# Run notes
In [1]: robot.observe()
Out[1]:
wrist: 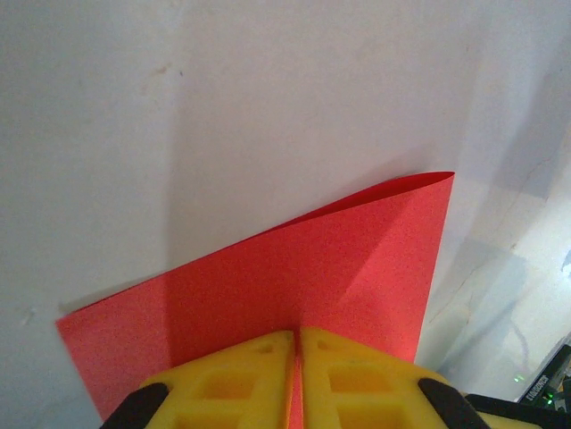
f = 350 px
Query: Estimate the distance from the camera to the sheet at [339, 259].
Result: 9.1 cm.
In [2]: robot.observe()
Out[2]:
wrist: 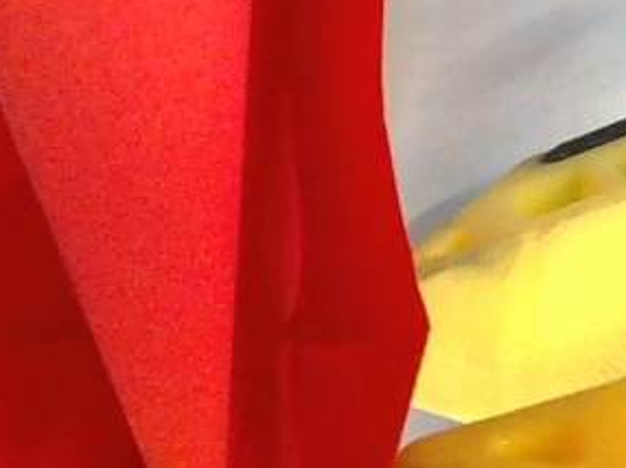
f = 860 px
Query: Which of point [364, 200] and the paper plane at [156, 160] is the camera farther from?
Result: Point [364, 200].
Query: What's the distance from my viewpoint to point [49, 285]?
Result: 9.7 cm.
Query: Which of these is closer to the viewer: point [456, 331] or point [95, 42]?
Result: Point [95, 42].
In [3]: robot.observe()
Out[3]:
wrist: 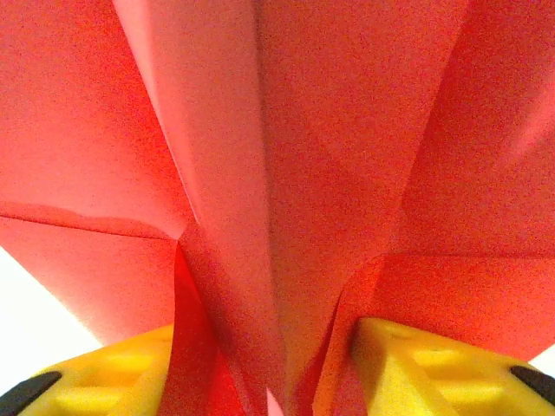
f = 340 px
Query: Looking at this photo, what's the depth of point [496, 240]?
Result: 8.5 cm.
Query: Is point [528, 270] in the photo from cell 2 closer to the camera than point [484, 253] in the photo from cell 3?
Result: No.
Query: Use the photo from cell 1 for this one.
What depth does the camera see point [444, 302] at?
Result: 14.9 cm.
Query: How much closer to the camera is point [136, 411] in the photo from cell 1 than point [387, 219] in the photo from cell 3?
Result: 2.8 cm.
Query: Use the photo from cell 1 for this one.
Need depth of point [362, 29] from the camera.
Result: 7.3 cm.
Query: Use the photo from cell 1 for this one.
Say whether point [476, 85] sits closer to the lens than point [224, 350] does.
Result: No.
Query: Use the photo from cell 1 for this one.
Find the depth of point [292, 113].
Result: 6.9 cm.
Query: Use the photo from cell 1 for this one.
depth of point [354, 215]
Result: 8.8 cm.
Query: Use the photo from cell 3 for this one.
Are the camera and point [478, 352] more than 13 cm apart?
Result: No.
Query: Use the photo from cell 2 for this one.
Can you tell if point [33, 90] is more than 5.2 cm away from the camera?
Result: Yes.
